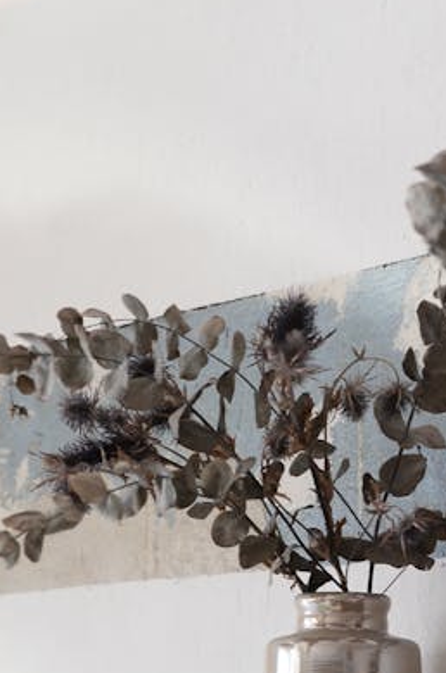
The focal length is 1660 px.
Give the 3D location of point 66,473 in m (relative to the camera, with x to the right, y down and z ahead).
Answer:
(-0.13, 0.11, 1.33)

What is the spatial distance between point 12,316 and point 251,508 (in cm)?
47

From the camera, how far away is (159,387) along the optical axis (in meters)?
1.28

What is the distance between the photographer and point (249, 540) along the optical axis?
131 cm

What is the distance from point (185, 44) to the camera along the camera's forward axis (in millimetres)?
1736

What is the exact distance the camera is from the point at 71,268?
1.81 metres

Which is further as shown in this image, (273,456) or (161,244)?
(161,244)

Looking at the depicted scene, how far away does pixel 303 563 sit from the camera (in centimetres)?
134

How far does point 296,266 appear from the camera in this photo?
1565 millimetres

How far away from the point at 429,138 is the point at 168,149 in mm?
348

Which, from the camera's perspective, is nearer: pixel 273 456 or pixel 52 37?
pixel 273 456

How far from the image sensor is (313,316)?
1455 mm

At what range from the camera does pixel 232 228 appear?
64.5 inches

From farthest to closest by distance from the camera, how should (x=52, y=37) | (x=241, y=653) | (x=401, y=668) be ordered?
(x=52, y=37), (x=241, y=653), (x=401, y=668)

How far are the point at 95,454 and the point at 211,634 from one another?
293 mm

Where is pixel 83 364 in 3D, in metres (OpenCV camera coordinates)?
(-0.11, 0.02, 1.26)

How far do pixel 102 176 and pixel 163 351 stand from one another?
286 millimetres

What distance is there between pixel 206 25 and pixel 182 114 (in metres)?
0.10

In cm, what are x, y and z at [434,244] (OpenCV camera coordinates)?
(13, -6, 102)

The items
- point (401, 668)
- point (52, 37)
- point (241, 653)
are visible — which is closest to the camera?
point (401, 668)

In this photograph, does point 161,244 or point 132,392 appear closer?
point 132,392

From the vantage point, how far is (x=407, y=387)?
4.31ft

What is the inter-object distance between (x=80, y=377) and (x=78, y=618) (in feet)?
1.73
